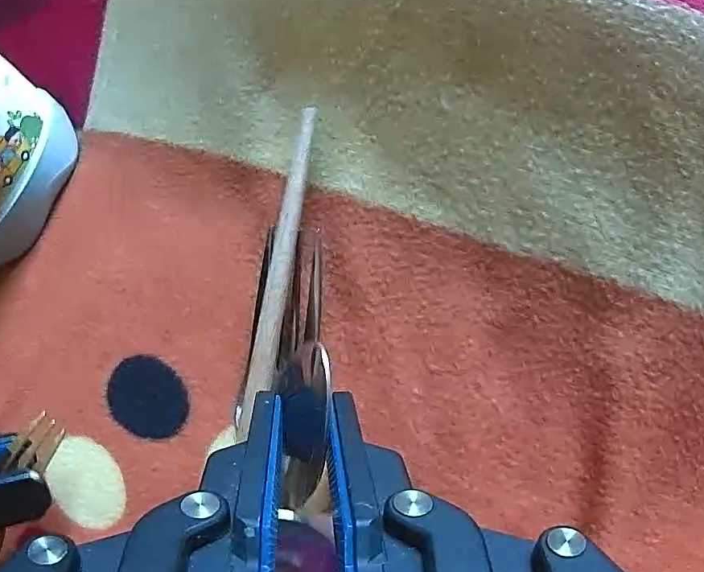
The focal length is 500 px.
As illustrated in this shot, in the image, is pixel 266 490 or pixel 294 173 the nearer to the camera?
pixel 266 490

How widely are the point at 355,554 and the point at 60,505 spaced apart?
0.131 m

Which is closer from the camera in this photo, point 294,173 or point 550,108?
point 550,108

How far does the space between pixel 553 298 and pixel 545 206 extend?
2.5 cm

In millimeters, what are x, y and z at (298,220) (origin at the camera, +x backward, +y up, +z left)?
(-142, 19, 15)

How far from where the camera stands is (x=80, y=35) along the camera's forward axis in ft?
0.662

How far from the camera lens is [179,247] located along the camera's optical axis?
0.170m

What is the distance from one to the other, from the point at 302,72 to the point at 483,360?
0.357 ft

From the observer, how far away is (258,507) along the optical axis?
8.0 centimetres

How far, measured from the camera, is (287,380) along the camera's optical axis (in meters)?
0.127

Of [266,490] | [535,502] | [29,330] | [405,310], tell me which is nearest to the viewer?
[266,490]

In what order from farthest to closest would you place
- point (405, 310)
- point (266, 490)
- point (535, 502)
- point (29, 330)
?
point (29, 330) → point (405, 310) → point (535, 502) → point (266, 490)

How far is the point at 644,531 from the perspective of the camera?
0.103 meters

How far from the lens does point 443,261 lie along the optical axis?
0.467ft

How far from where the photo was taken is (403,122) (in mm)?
145

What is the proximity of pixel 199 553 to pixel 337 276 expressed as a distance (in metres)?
0.094

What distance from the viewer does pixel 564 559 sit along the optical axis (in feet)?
0.217

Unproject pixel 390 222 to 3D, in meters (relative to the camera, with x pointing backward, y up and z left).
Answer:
(-0.148, 0.019, -0.012)

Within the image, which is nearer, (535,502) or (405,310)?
(535,502)

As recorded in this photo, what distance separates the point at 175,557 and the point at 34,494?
93 millimetres

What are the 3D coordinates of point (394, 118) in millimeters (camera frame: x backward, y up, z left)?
(-146, 51, -14)

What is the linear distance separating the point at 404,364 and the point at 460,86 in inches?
3.21

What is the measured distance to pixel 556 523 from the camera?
0.111m
